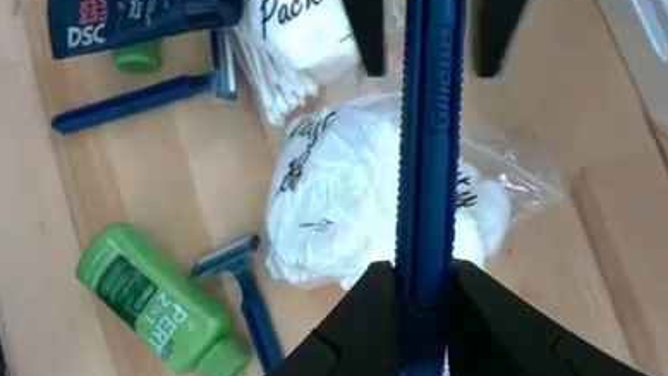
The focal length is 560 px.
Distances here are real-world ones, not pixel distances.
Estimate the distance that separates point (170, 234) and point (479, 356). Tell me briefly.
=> About 24.8 cm.
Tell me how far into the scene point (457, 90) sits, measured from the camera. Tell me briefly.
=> About 9.7 cm.
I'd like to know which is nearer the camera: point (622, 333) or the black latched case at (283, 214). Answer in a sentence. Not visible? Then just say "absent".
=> absent
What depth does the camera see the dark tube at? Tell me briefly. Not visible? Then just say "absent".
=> About 28.1 cm from the camera.
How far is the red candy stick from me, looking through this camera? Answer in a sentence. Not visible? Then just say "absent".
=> absent
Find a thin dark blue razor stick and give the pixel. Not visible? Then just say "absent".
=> (433, 98)
